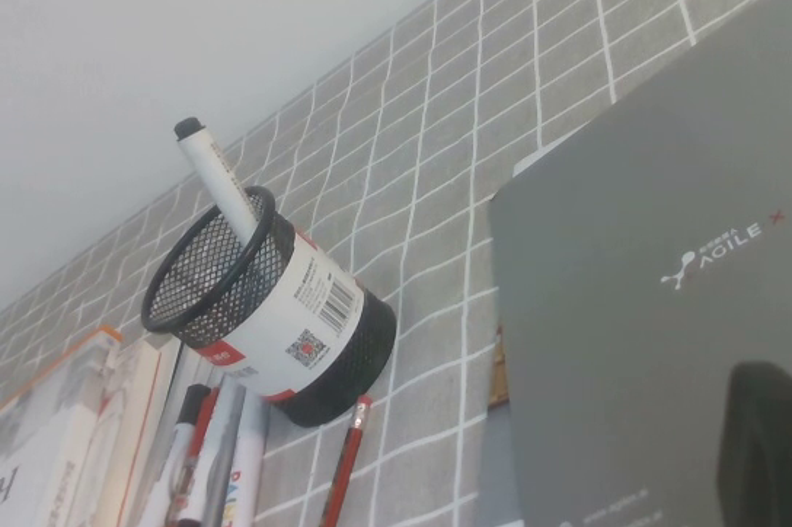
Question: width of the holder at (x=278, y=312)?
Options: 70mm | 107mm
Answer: 70mm

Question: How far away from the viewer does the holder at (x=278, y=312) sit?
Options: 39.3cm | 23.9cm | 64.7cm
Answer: 39.3cm

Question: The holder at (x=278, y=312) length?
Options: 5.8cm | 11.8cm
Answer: 11.8cm

